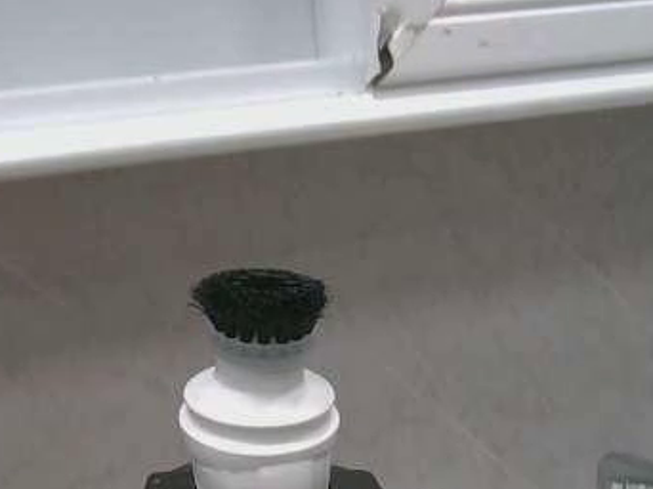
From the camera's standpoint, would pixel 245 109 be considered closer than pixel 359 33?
Yes

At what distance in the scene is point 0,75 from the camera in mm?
445

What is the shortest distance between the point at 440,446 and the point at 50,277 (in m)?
0.314

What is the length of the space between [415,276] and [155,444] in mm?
220

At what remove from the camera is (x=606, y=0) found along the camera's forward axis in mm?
448

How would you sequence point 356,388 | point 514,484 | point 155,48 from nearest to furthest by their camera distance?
1. point 155,48
2. point 356,388
3. point 514,484

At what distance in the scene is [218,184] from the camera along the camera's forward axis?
49.6 centimetres

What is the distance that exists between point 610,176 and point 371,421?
0.253m

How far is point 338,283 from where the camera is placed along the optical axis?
1.742 feet

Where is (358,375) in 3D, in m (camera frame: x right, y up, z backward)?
(0.022, -0.096, -0.543)

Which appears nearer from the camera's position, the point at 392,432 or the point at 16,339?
the point at 16,339

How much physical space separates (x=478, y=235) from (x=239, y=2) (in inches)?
9.18

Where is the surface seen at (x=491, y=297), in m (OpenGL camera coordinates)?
(0.120, -0.040, -0.571)

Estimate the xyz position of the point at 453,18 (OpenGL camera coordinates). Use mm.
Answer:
(65, 118, -419)

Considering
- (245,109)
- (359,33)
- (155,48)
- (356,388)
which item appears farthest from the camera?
(356,388)

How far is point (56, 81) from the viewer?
45.6 centimetres

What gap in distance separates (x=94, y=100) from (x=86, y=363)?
7.44 inches

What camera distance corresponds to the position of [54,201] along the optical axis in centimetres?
46.4

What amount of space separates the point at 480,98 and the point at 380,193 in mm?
125

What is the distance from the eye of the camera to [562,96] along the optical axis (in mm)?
440

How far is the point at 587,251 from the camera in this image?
1.944ft

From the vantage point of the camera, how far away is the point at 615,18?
449 mm

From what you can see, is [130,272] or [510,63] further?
[130,272]
